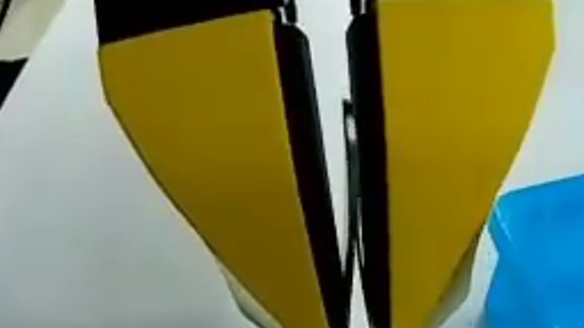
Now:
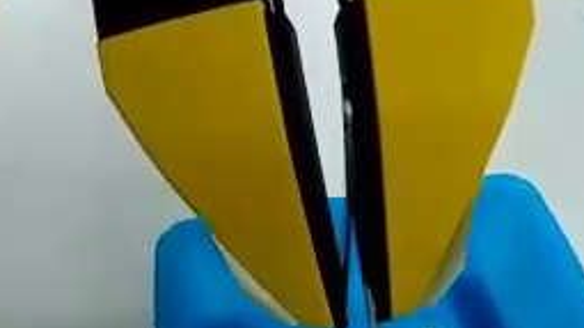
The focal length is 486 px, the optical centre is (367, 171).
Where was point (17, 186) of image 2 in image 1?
hidden
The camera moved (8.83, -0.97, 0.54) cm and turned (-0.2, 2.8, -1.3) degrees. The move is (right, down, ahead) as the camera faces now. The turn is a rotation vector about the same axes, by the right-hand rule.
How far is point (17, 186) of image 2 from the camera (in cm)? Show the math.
In image 1: hidden, so can't triangulate
Estimated depth ≈ 21.0 cm
